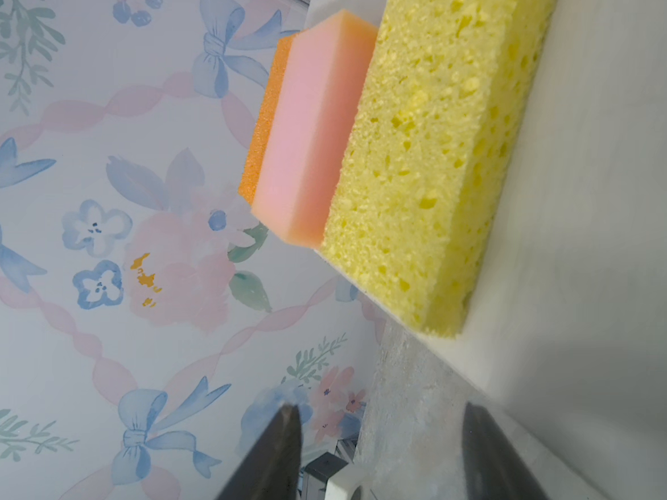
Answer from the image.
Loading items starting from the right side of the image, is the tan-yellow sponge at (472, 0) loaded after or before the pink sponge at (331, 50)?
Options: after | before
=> before
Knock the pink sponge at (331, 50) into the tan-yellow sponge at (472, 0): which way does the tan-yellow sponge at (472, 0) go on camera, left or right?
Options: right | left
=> right
